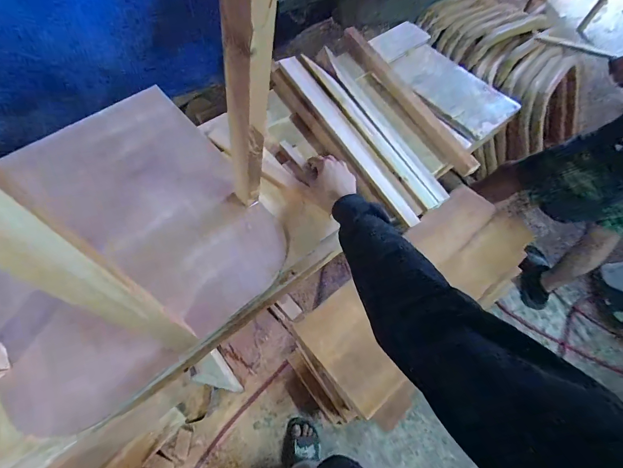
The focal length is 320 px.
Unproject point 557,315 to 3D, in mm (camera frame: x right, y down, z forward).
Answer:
(971, 322, 1392)

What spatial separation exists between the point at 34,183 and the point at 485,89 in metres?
0.978

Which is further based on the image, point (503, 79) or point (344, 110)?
point (503, 79)

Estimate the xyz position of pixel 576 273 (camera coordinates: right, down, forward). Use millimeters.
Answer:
(1127, 164, 1497)

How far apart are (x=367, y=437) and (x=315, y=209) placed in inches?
37.18

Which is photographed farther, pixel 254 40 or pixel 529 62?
pixel 529 62

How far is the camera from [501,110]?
0.772 m

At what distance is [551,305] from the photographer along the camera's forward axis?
1.404m

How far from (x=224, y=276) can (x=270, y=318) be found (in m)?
0.794

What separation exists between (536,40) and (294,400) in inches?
70.83

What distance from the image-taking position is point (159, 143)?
64.3 cm

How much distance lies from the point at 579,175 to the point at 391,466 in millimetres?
1061

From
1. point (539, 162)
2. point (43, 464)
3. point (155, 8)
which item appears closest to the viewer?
point (43, 464)

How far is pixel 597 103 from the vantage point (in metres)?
2.008

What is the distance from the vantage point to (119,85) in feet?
2.304

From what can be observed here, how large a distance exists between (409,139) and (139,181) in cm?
57.2

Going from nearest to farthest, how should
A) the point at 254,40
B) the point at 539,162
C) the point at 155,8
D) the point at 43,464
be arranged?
1. the point at 254,40
2. the point at 43,464
3. the point at 155,8
4. the point at 539,162

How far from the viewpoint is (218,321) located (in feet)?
1.592

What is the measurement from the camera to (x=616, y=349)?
1358 millimetres

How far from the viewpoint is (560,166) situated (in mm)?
1005

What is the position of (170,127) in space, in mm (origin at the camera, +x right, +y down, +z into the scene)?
(-303, -227, 660)

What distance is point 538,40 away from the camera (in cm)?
146.3

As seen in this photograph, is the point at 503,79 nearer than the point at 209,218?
No
